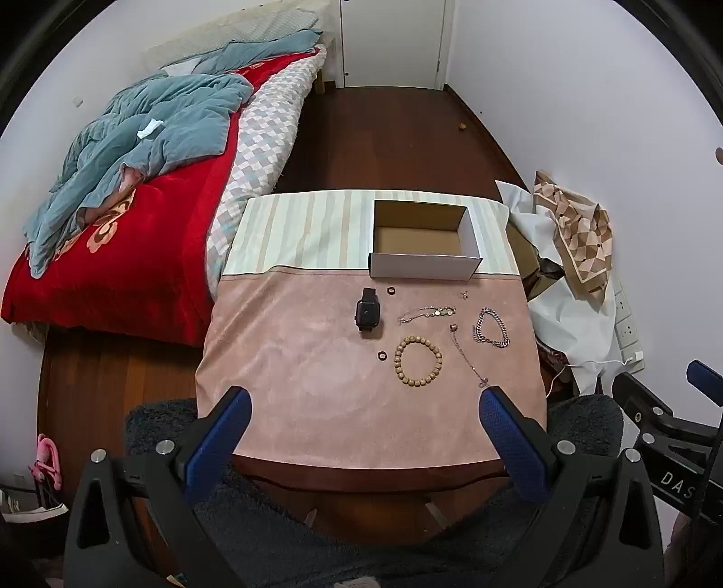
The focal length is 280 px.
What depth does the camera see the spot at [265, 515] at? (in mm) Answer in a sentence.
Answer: Looking through the camera, the spot at [265, 515] is about 265 millimeters away.
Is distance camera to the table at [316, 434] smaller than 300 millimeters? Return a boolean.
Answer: False
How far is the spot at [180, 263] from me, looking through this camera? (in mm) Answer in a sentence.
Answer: The scene depth at the spot at [180, 263] is 454 millimeters.
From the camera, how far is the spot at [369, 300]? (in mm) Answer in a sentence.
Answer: The z-distance from the camera to the spot at [369, 300] is 409 millimeters.
